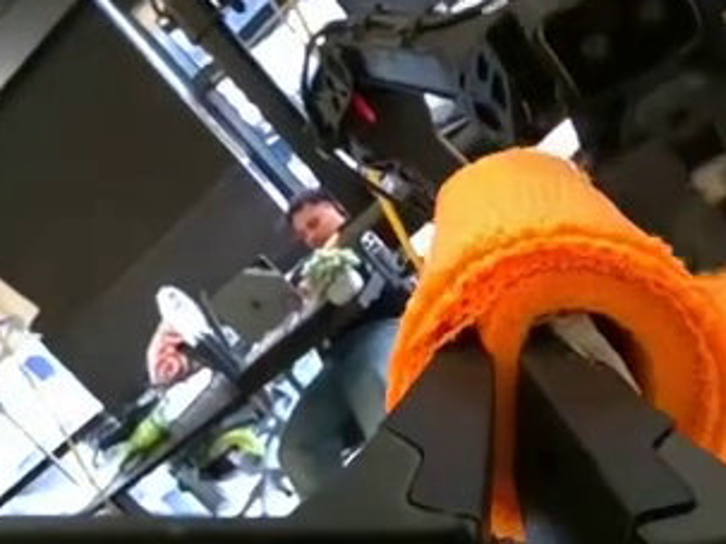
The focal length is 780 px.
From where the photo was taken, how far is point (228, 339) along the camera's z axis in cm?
241.9

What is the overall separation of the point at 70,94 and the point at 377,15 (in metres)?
3.444

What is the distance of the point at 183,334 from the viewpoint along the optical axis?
11.490ft

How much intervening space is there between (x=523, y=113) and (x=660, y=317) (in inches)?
9.98

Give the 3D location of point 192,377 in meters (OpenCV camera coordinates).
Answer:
(-0.625, 0.388, 2.941)

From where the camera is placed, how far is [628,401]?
7.9 cm

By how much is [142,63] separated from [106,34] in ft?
0.677

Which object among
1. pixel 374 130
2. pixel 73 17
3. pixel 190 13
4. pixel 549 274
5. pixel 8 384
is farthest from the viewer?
pixel 8 384

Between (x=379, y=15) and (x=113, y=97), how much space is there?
334.6 cm

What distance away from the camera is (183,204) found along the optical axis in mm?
3712

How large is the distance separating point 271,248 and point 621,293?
3.624m

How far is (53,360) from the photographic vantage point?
3971mm

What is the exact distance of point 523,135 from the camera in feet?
1.121

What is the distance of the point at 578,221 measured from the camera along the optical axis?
9.8 cm

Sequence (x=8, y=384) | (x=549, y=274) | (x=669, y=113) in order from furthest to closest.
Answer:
(x=8, y=384)
(x=669, y=113)
(x=549, y=274)

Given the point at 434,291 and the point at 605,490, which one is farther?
the point at 434,291

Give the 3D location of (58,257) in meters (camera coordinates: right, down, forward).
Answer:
(-1.474, -0.075, 3.864)

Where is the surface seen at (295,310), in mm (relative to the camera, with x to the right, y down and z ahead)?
(-186, 106, 2224)

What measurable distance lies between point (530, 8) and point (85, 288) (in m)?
3.908

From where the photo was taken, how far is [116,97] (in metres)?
3.626

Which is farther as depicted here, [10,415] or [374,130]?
[10,415]

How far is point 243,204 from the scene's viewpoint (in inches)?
144.47

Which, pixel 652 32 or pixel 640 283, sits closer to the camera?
pixel 640 283
